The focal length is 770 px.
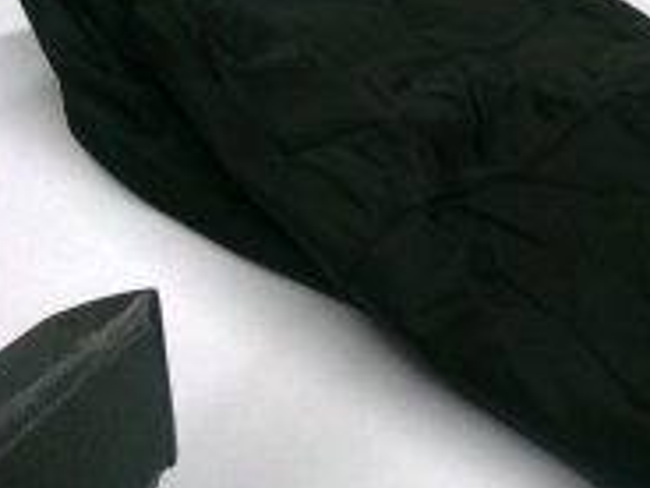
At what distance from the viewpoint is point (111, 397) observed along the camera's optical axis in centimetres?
7.9

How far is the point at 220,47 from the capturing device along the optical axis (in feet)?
0.856

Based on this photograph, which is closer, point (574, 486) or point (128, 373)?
point (128, 373)

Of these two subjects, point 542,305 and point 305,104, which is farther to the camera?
point 305,104

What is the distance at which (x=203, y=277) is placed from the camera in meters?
0.214

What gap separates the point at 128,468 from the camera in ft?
0.267

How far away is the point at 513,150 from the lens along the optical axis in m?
0.248

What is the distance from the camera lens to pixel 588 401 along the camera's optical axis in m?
0.177

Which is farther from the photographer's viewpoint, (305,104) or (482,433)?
(305,104)

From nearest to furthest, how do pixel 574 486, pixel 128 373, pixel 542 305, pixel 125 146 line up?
pixel 128 373
pixel 574 486
pixel 542 305
pixel 125 146

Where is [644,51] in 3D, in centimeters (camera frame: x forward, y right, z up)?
(30.3, 13.2, 8.1)

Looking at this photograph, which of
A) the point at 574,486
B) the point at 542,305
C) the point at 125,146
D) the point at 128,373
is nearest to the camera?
the point at 128,373

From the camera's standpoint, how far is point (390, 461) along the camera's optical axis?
0.576 feet

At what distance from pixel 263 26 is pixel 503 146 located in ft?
0.309

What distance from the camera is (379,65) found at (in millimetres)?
279

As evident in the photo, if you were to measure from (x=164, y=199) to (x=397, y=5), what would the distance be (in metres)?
0.137

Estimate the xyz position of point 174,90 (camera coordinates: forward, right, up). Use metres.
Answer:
(0.249, -0.044, 0.047)

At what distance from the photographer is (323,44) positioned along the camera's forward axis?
0.934 ft

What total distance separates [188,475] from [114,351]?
101mm

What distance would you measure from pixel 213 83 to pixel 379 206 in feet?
0.226

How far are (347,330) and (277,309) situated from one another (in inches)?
0.77

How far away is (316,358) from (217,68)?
0.107 meters

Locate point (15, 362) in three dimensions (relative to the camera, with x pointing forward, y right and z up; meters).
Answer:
(0.076, -0.027, -0.011)
